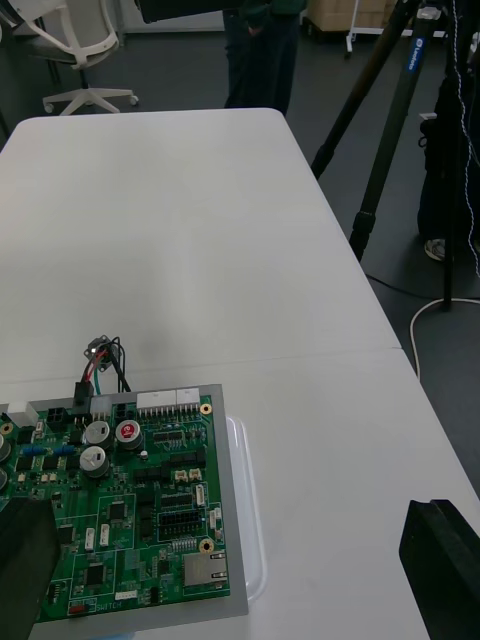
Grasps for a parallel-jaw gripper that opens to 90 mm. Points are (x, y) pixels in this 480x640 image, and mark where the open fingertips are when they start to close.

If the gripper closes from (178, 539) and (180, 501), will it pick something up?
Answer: Yes

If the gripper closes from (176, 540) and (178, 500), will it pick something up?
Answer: Yes

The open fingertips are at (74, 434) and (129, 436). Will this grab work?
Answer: No

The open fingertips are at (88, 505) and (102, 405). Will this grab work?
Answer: Yes

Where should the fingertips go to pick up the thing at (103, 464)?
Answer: [[84, 420], [115, 485]]

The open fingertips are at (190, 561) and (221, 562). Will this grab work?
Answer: No

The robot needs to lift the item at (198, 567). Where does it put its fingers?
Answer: [[203, 536], [209, 608]]

